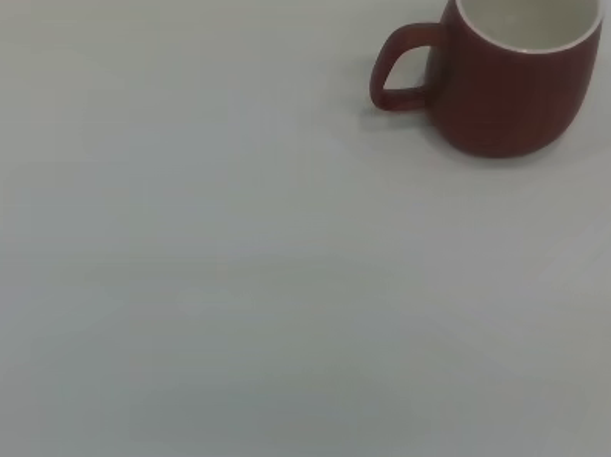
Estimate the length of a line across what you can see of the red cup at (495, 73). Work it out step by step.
Actual span ≈ 12.0 cm
Edges: (373, 73), (590, 73)
Span in the image = 590 − 373 = 217 px
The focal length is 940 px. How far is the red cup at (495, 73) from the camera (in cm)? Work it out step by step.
Depth = focal length × actual span ÷ span in the image = 940 × 12.0 ÷ 217 = 52.0 cm
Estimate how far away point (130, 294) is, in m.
0.55
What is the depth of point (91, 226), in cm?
56.6
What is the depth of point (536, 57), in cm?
48.7
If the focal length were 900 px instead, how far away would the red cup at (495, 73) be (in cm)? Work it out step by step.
Depth = focal length × actual span ÷ span in the image = 900 × 12.0 ÷ 217 = 49.8 cm
